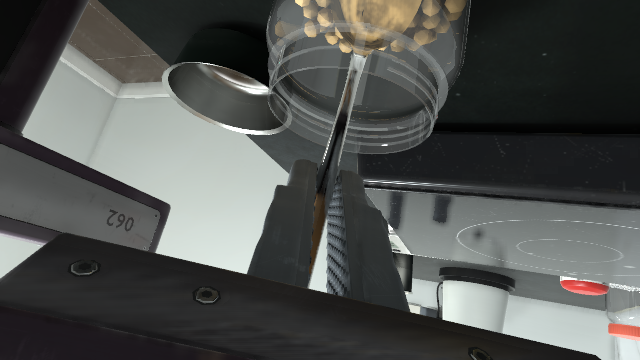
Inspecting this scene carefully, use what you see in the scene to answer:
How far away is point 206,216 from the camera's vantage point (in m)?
1.749

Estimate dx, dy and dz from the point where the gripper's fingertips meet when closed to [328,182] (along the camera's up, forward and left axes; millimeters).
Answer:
(3, -8, -3)

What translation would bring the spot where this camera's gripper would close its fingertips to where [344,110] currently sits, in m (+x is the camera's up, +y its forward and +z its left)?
(0.034, -0.019, -0.009)

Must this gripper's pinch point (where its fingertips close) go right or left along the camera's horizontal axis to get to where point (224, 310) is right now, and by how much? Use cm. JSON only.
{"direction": "left", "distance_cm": 1.7}

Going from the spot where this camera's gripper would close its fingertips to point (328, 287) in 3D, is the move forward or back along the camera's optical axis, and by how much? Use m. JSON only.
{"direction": "back", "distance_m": 0.058}

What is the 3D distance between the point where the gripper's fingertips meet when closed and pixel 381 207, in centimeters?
20.4

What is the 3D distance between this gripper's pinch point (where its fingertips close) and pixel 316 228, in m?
0.020

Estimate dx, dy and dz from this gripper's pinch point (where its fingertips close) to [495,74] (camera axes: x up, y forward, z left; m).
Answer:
(0.075, 0.073, -0.117)

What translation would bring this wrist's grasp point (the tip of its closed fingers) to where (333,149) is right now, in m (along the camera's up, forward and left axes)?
(0.018, -0.013, -0.005)

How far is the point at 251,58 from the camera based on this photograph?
26.1 cm

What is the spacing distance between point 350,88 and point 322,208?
0.187 ft

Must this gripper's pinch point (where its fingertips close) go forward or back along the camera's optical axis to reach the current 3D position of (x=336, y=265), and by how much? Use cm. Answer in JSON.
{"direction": "back", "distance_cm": 6.2}

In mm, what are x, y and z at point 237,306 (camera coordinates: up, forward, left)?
(-22, 66, 14)

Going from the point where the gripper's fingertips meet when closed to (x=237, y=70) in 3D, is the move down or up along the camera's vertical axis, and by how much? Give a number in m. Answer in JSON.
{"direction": "up", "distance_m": 0.076}

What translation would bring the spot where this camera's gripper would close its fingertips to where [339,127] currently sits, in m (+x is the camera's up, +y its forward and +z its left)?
(0.027, -0.017, -0.007)

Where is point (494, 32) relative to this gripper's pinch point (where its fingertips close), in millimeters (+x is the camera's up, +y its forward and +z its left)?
(90, 39, -101)

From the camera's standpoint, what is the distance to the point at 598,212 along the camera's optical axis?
27.5 cm

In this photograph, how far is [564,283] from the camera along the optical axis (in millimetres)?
585
